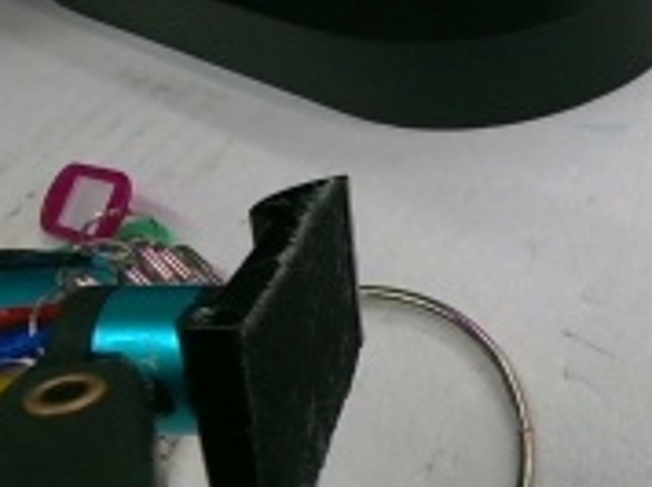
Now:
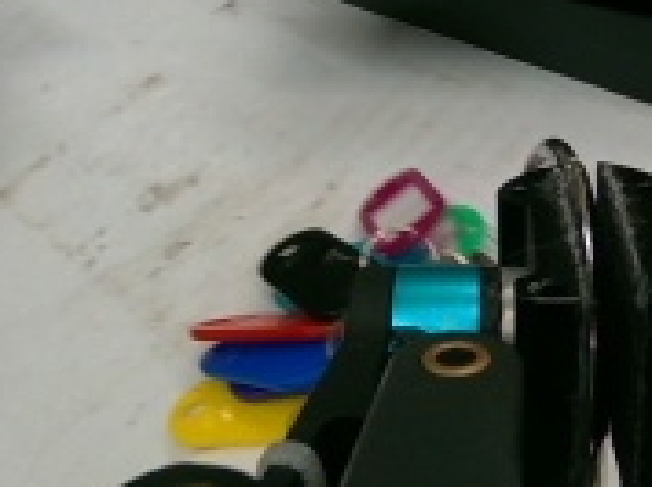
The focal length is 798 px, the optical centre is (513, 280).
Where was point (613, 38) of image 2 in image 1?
[308, 52]
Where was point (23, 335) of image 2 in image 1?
out of view
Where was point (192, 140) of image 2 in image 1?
out of view
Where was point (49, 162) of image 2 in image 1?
out of view
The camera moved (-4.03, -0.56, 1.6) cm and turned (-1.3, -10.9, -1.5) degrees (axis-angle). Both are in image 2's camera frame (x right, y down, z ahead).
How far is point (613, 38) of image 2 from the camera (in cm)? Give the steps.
In image 1: (308, 52)
Lens distortion: small
With the camera's turn undone = (308, 52) rotated by (1.3, 10.9, 1.5) degrees = (469, 36)
Shift in x = 469 − 613 = -144 px
Pixels from centre = 469 − 513 = -44 px
Depth = (focal length × move right − pixels from centre × move ahead) ÷ shift = (798 × (-4.03) − (-44) × 1.6) ÷ (-144) = (-3215.94 − (-70.4)) ÷ (-144) = -3145.54 ÷ (-144) = 21.8 cm
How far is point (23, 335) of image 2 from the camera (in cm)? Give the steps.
In image 1: out of view, so can't triangulate
Depth by eye ≈ 23.2 cm
